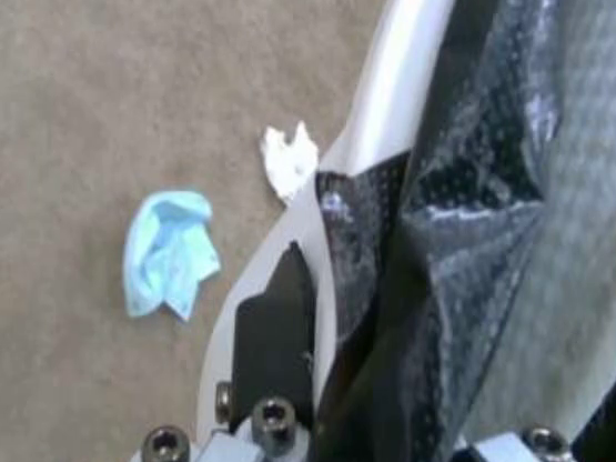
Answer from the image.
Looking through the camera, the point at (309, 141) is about 695 millimeters away.
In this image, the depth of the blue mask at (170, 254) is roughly 512 millimeters.
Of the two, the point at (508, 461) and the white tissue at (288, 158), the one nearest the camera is the point at (508, 461).
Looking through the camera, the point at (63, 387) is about 445 millimeters away.
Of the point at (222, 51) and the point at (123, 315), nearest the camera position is the point at (123, 315).
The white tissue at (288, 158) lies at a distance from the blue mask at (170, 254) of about 204 millimeters.
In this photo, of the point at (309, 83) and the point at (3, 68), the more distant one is the point at (309, 83).
